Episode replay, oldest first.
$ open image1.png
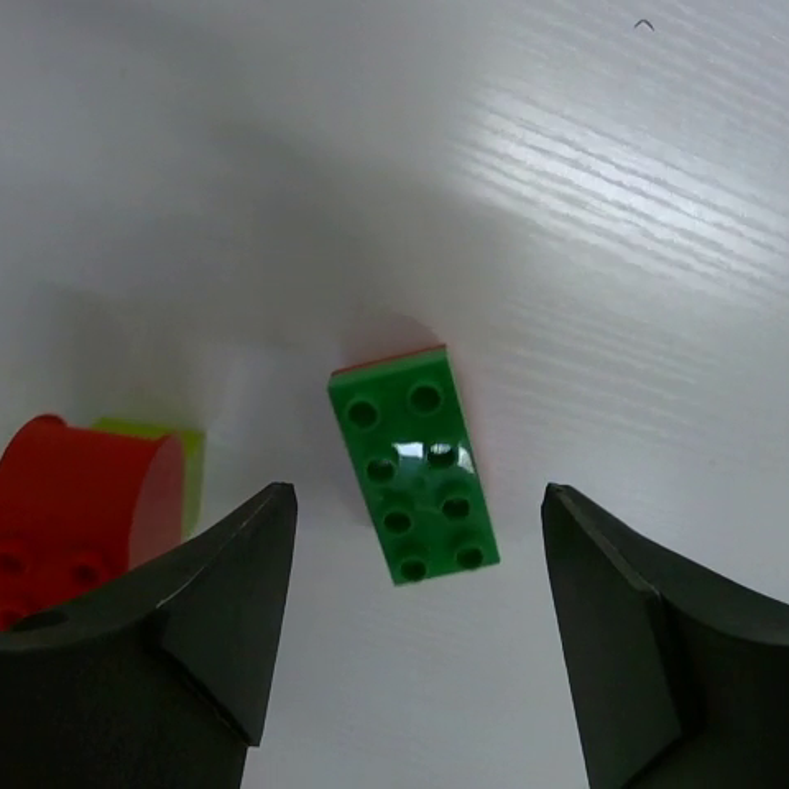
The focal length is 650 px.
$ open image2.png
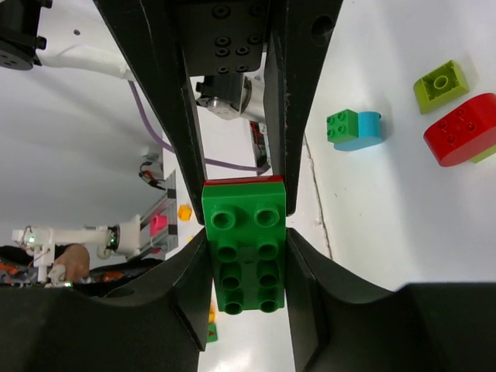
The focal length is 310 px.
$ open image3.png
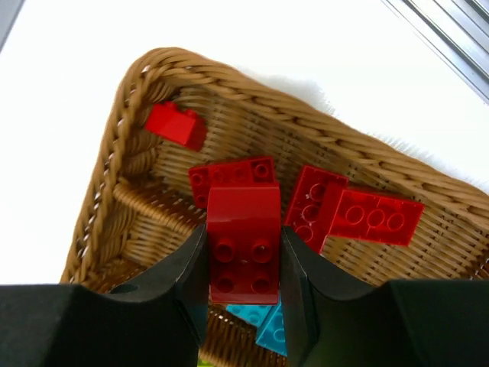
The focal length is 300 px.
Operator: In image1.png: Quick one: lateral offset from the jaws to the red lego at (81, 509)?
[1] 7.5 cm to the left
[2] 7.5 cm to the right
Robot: [1] 7.5 cm to the left
